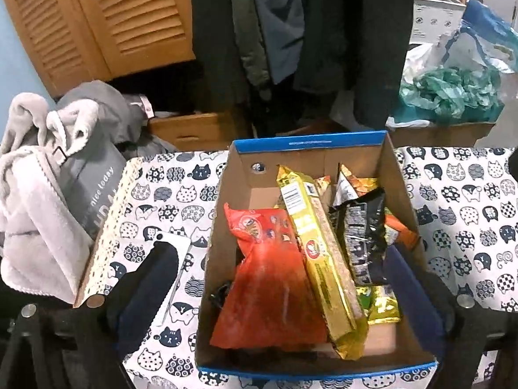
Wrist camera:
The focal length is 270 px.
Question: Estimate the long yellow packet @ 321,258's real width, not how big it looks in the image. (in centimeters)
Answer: ~3.9 centimeters

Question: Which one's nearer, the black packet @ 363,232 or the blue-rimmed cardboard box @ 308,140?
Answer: the black packet

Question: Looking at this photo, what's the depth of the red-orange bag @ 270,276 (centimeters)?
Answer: ~21.7 centimeters

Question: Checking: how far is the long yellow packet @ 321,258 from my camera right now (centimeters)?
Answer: ~25.2 centimeters

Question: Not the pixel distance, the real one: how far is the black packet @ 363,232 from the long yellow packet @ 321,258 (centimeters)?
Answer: ~5.2 centimeters

